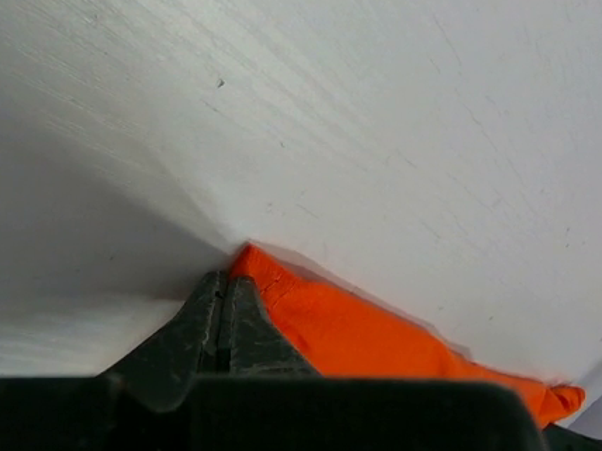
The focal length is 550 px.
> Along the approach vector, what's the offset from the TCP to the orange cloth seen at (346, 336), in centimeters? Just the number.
1.8
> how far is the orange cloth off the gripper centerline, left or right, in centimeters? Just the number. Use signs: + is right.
4.2
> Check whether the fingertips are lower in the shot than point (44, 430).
no
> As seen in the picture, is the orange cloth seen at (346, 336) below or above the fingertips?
below
